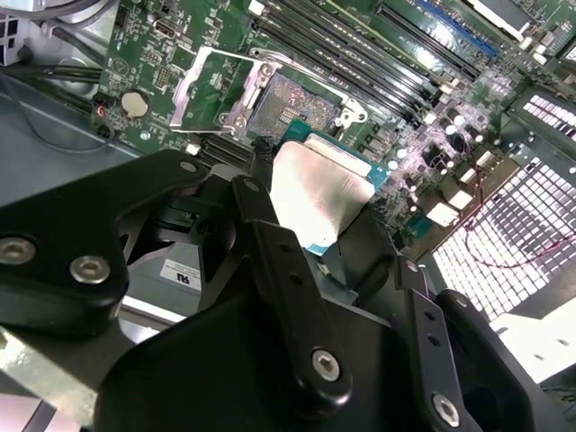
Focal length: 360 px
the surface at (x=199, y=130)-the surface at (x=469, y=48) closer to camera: the surface at (x=469, y=48)
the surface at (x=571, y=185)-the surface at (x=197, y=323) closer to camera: the surface at (x=197, y=323)
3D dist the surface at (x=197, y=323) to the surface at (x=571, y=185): 0.267 m
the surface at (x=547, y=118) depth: 0.255 m
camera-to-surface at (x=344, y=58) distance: 0.257 m
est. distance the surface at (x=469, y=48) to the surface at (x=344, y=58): 0.087 m
